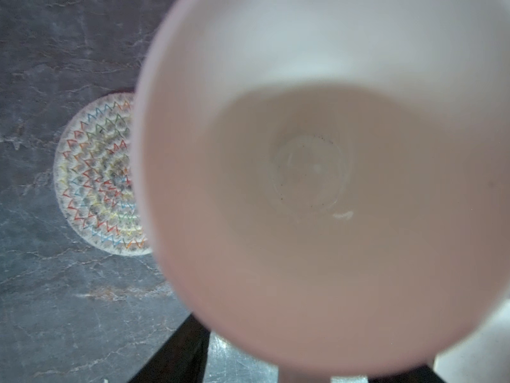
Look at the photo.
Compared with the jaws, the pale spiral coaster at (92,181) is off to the left.
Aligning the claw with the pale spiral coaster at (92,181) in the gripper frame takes 13.6 cm left and 2.4 cm up.
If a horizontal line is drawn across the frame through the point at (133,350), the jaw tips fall above it.
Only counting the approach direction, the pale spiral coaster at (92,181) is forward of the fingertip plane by 7.6 cm.
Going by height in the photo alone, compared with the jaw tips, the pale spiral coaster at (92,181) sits higher.
